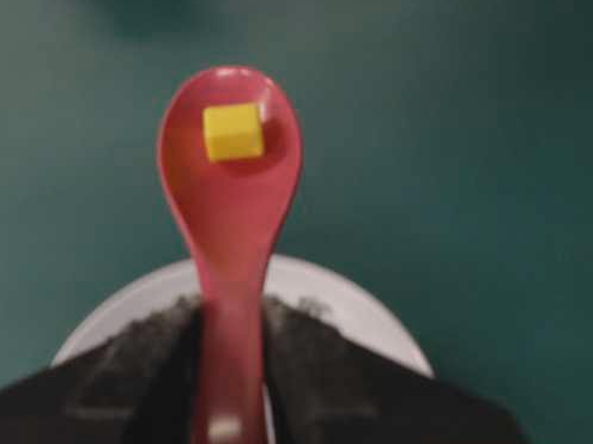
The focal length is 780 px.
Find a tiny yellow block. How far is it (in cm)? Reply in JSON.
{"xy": [230, 126], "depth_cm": 17.6}
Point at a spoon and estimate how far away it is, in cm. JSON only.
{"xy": [230, 206], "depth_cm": 17.4}
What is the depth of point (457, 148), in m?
0.404
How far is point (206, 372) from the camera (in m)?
0.158
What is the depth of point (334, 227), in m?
0.388
